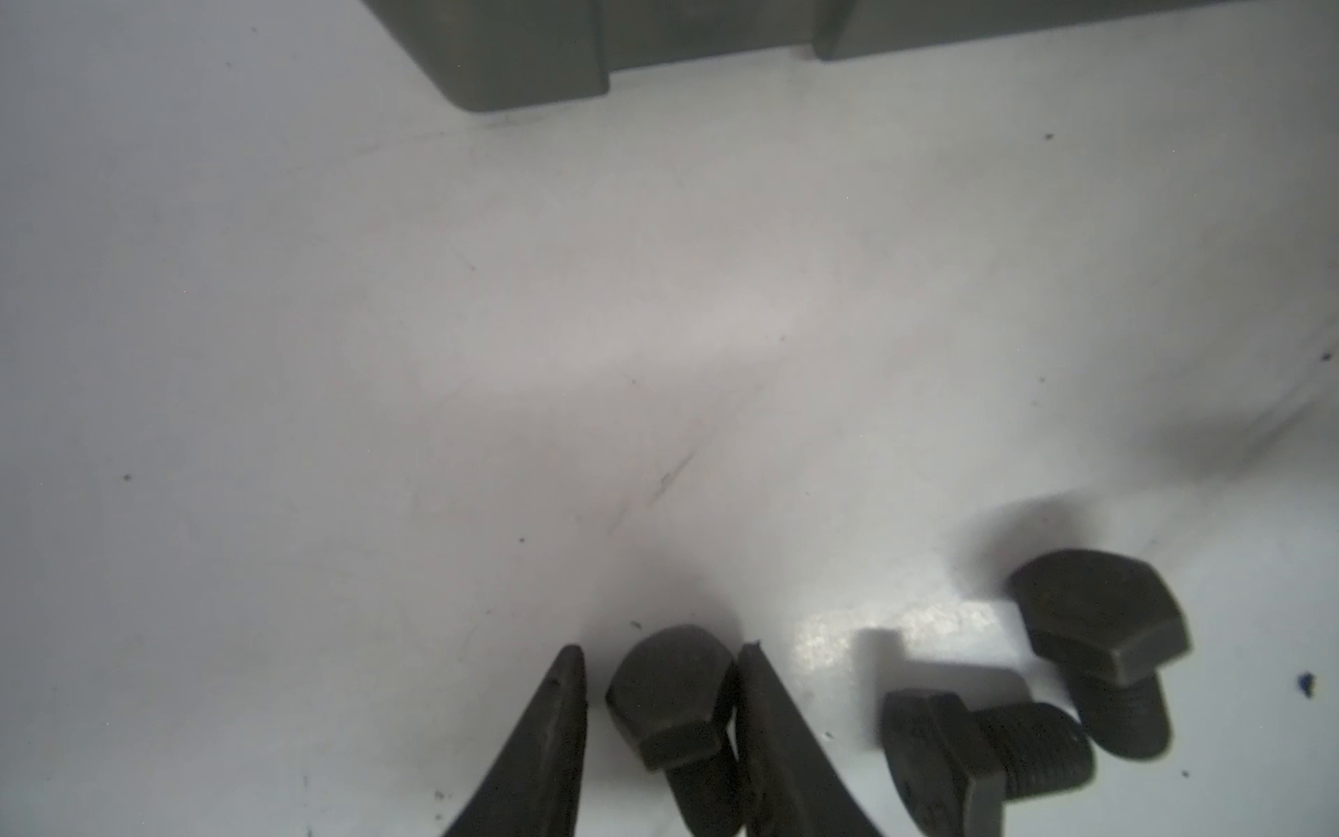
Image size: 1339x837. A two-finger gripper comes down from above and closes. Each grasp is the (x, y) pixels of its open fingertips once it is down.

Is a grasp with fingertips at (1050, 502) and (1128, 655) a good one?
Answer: Yes

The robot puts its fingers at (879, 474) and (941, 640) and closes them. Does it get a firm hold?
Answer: No

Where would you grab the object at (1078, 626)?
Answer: [[986, 495], [1098, 714]]

